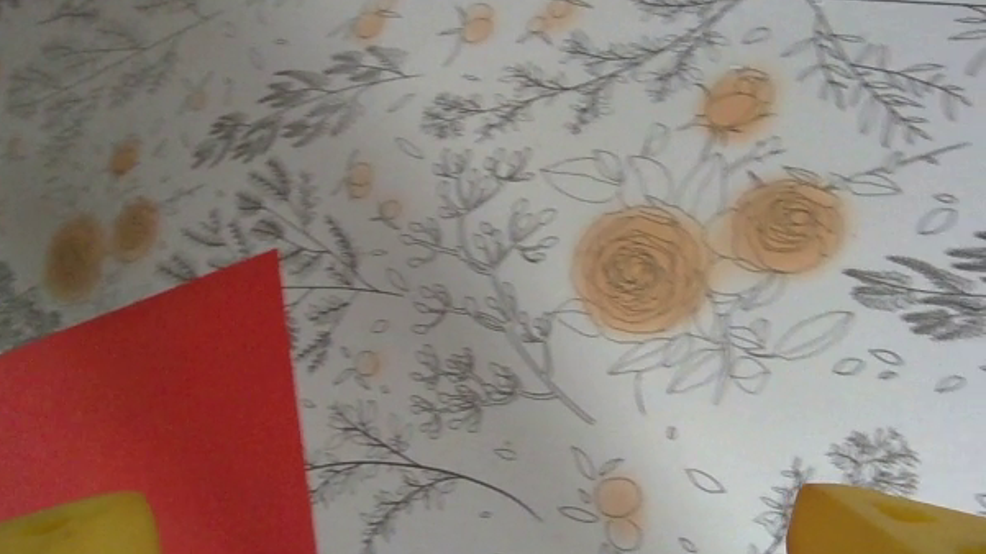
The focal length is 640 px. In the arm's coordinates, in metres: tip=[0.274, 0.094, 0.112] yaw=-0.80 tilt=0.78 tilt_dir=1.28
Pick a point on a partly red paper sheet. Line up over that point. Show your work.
Partly red paper sheet: at (159, 399)
Spot straight below the gripper: (622, 472)
Error right in the image: about -0.186 m
Error up in the image: about 0.026 m
Image right, in the arm's axes = (cos(yaw), sin(yaw)) = (cos(-0.80), sin(-0.80)) = (0.697, -0.717)
Image up, in the arm's axes = (-sin(yaw), cos(yaw)) = (0.717, 0.697)
Move = error right * image right + error up * image up = -0.186 * (0.697, -0.717) + 0.026 * (0.717, 0.697) = (-0.111, 0.151) m
New position = tip + move = (0.274, 0.094) + (-0.111, 0.151) = (0.163, 0.245) m
Length of the move = sqrt((-0.111)^2 + 0.151^2) = 0.187 m
Lined up before the move (within 0.02 m)? 0.187 >= 0.02, so no
